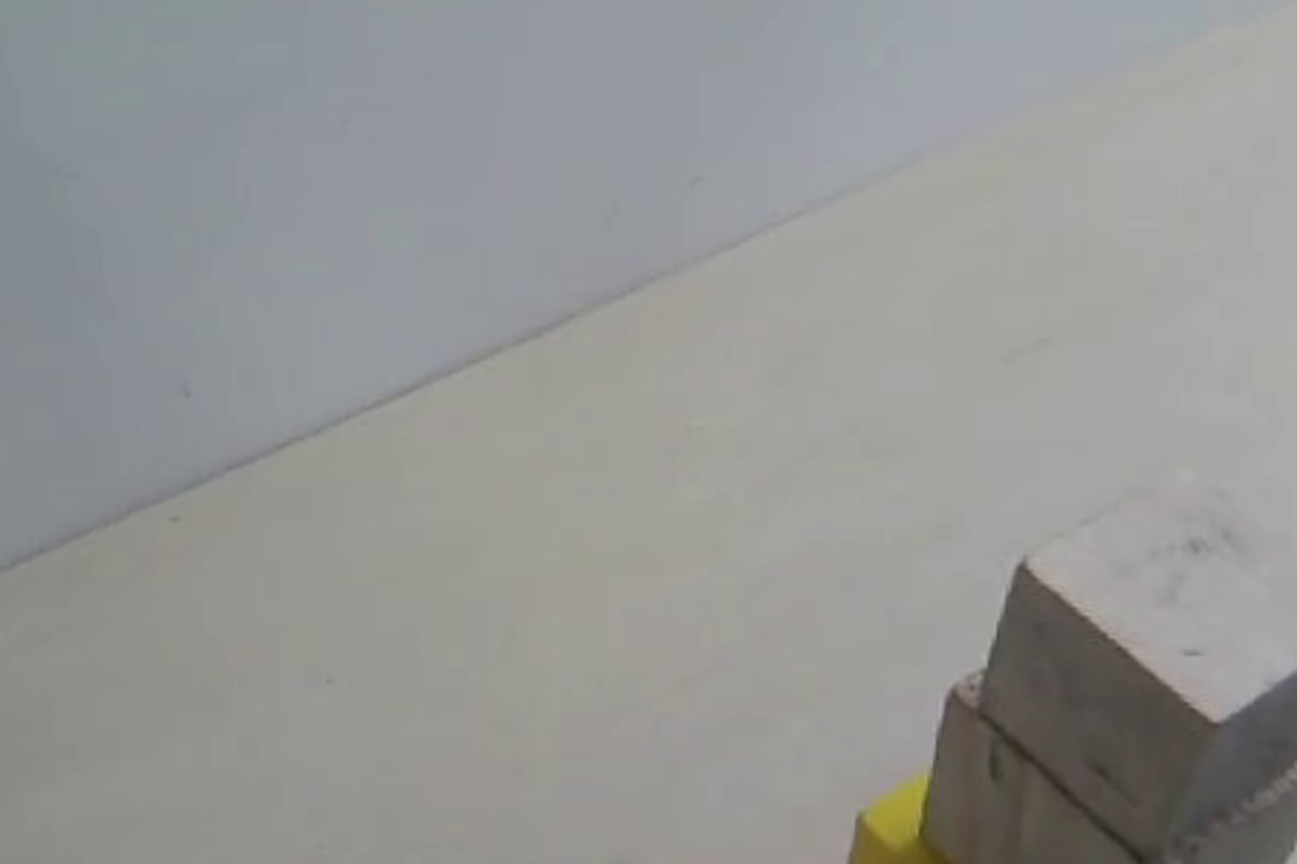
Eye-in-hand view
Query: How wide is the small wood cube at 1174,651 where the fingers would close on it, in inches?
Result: 2.1 in
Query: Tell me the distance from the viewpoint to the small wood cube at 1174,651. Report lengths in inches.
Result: 8.5 in
